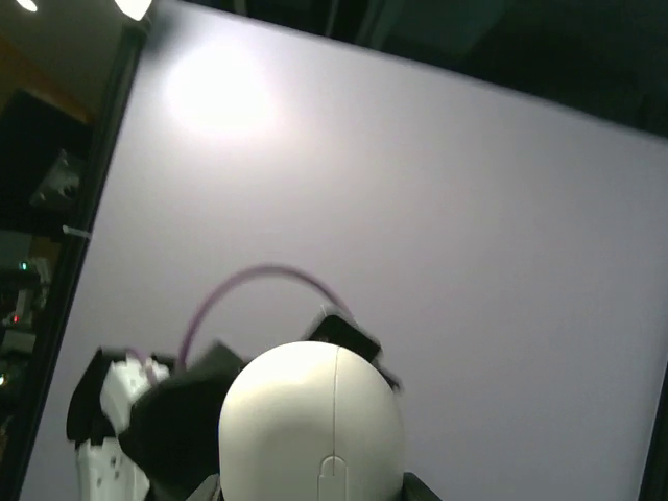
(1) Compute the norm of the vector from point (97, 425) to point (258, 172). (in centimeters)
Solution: about 42.9 centimeters
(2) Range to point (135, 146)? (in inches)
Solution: about 27.6 inches
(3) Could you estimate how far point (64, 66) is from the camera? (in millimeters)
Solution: about 3342 millimeters
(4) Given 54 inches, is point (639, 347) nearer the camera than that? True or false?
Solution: true
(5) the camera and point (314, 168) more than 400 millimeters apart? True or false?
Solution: true
